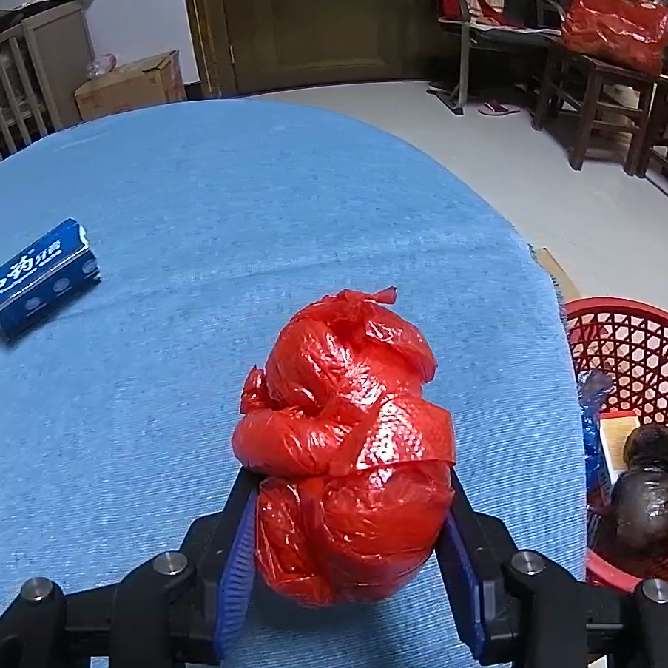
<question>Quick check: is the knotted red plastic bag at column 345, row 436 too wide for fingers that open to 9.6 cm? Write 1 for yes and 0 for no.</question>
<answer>0</answer>
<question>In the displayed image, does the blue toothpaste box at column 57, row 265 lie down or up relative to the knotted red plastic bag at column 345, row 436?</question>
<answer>Up</answer>
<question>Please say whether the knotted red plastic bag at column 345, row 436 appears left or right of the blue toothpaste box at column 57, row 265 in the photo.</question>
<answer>Right</answer>
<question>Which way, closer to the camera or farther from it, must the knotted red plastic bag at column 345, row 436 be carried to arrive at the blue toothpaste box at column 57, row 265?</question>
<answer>Farther</answer>
